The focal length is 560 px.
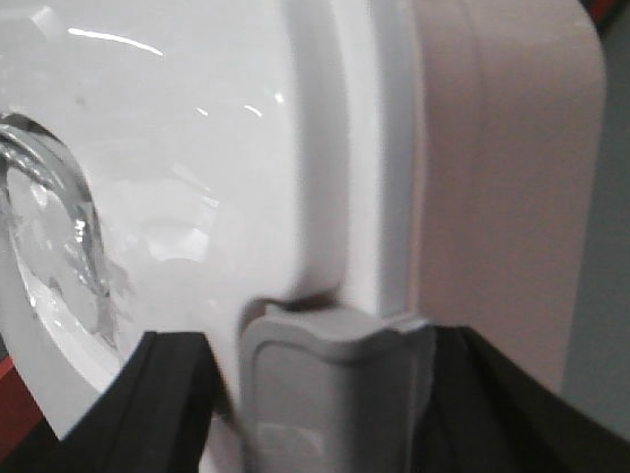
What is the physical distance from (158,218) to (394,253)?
0.055m

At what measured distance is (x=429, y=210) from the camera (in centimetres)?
9.1

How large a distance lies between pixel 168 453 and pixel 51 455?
1.4 cm

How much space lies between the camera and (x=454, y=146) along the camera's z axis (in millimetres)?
89

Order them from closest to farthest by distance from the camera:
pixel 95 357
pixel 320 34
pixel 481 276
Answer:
pixel 320 34
pixel 481 276
pixel 95 357

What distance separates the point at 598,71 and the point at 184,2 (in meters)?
0.076

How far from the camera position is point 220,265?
4.08 inches

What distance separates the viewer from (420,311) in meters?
0.095

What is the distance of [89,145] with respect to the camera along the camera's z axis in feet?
0.432

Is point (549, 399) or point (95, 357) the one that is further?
point (95, 357)

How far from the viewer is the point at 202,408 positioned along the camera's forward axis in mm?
98

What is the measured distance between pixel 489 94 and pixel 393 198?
0.024 meters

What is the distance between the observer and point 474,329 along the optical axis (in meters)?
0.105

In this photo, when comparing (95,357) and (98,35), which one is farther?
(95,357)

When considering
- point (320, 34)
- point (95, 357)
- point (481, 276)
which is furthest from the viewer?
point (95, 357)

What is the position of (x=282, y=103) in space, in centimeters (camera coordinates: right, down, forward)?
(-0.5, -2.0, 8.3)

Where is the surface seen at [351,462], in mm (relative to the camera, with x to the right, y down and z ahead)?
(6, 35, 91)

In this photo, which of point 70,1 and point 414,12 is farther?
point 70,1

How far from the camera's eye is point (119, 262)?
0.140 metres

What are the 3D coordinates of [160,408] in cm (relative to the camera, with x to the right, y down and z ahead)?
(-2.3, 2.5, 8.4)

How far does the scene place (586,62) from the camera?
102 mm

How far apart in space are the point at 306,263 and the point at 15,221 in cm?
14.8
